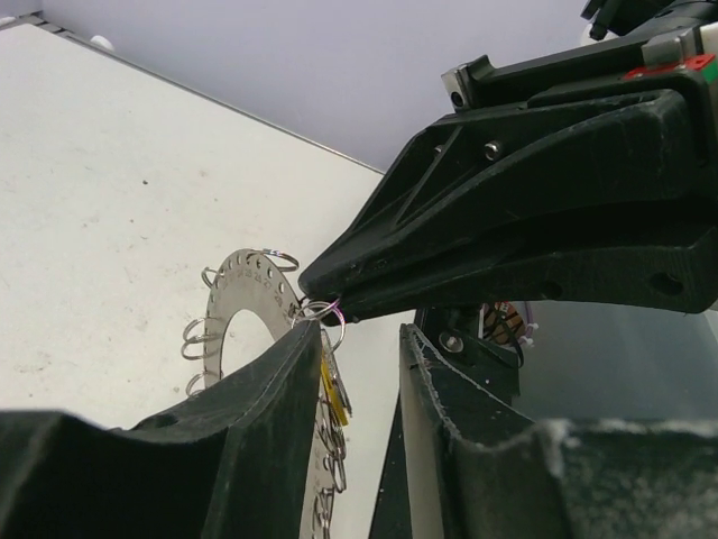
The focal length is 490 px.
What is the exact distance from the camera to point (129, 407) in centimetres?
40.1

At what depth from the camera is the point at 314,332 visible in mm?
131

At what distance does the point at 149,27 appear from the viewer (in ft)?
2.66

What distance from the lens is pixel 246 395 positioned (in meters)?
0.09

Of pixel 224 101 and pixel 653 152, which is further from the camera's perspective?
pixel 224 101

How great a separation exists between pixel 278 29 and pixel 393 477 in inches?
26.31

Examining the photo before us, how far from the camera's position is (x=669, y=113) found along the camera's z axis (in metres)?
0.10

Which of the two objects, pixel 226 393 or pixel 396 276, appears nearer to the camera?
pixel 226 393

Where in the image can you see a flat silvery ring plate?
(239, 293)

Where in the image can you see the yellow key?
(330, 389)

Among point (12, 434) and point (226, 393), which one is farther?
point (226, 393)

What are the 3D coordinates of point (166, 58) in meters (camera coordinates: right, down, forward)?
(-0.326, -0.357, 0.834)

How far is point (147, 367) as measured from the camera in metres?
0.43

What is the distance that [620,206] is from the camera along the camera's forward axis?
0.13 meters

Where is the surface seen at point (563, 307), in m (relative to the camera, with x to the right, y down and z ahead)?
(0.301, 0.055, 0.700)

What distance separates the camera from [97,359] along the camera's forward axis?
1.378 ft

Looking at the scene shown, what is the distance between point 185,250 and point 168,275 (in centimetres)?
4.2

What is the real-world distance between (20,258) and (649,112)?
1.736 ft

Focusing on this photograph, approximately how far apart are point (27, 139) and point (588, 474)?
70.9 cm
